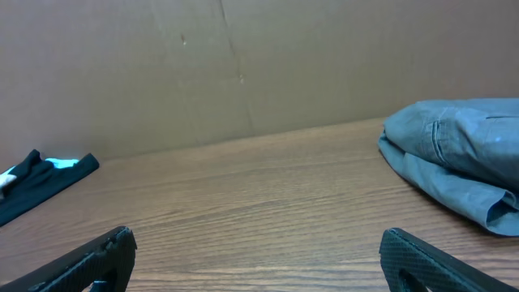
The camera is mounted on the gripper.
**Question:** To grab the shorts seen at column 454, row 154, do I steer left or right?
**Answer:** Right.

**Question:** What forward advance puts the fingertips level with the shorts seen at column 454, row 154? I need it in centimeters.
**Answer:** 20.9 centimeters.

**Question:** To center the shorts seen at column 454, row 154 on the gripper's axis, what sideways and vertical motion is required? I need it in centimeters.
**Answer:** 23.5 centimeters to the right, 6.9 centimeters down.

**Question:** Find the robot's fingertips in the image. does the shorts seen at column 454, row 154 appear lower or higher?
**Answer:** Higher.

